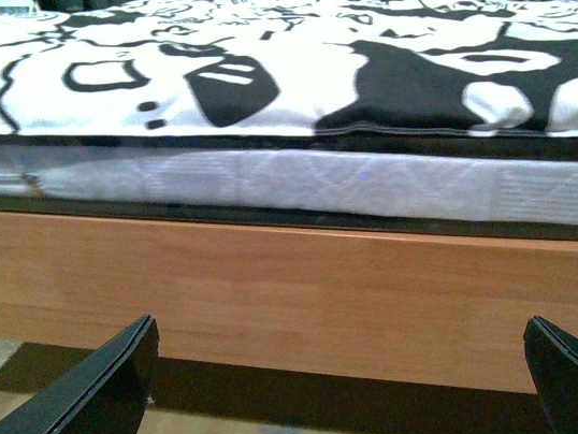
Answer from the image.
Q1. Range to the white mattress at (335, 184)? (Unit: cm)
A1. I'd say 33 centimetres.

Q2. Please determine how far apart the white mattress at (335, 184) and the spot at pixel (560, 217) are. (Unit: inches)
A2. Close to 7 inches.

